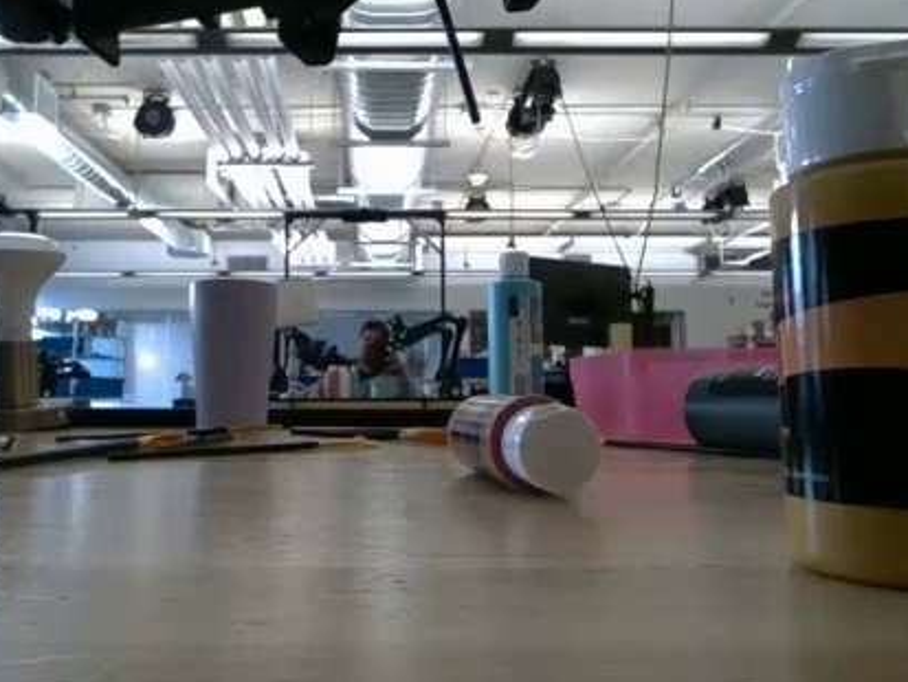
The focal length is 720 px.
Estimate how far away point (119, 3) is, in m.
0.428
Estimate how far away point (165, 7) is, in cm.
43.0
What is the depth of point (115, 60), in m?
0.455
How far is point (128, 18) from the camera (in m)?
0.438
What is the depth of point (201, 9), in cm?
43.4
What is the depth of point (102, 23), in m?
0.441
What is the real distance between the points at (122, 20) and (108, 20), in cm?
0.8
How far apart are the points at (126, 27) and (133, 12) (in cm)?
1.9
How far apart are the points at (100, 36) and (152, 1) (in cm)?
4.1
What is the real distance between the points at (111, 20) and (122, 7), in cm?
1.4
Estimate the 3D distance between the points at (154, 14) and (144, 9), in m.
0.007
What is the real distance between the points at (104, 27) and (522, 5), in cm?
27.2
